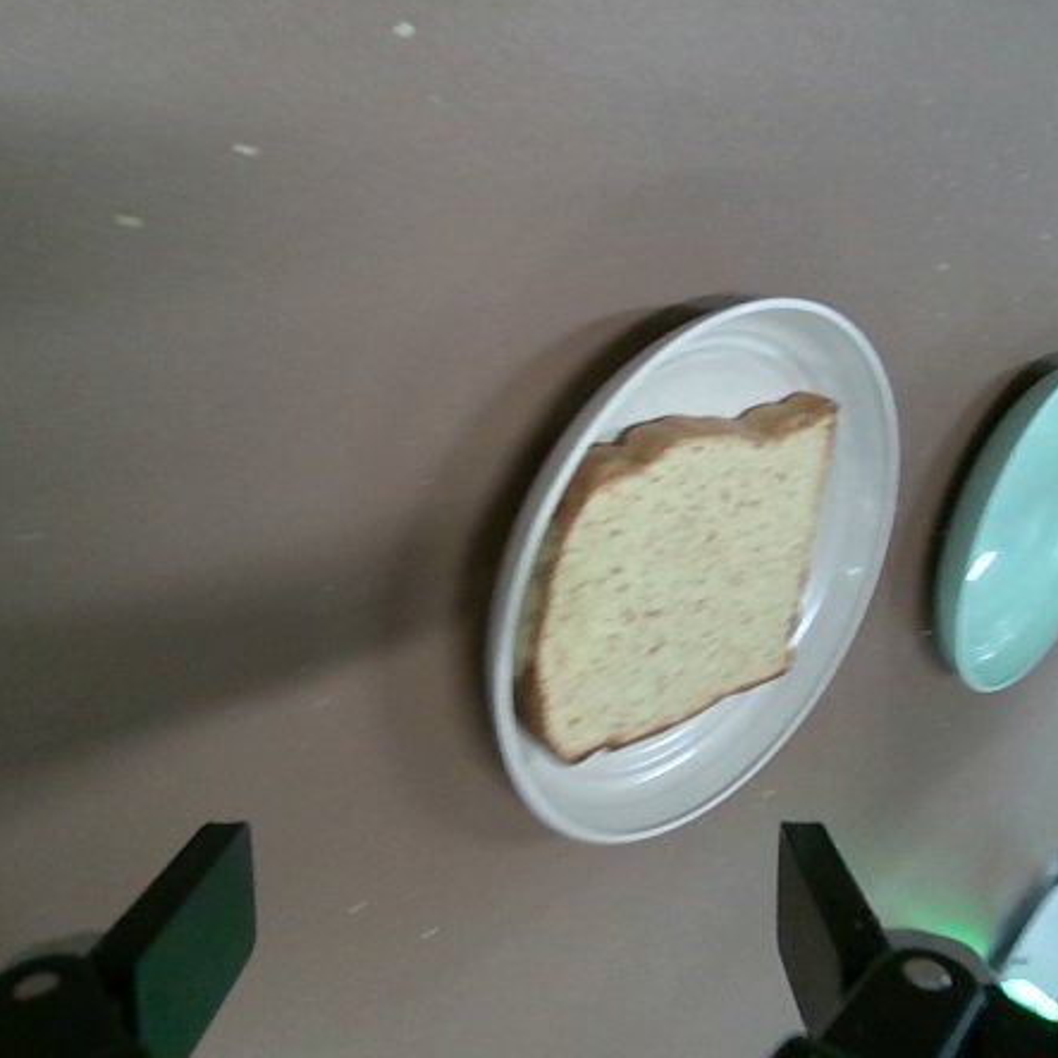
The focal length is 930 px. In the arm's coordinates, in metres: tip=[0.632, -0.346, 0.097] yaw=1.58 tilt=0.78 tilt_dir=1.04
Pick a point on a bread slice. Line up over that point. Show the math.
Bread slice: at (677, 555)
Going straight down, the gripper lands at: (275, 610)
Error right in the picture ≈ 0.124 m
Error up in the picture ≈ -0.022 m, after correcting for the viewing angle (in raw pixels, the point is above the landing spot)
Picture right, in the arm's axes = (cos(yaw), sin(yaw)) = (cos(1.58), sin(1.58)) = (-0.009, 1.000)
Picture up, in the arm's axes = (-sin(yaw), cos(yaw)) = (-1.000, -0.009)
Move = error right × picture right + error up × picture up = 0.124 × (-0.009, 1.000) + (-0.022) × (-1.000, -0.009) = (0.021, 0.124) m
New position = tip + move = (0.632, -0.346) + (0.021, 0.124) = (0.653, -0.222) m
Distance to move = √(0.021² + 0.124²) = 0.126 m
Lined up already (within 0.02 m)? 0.126 ≥ 0.02, so no
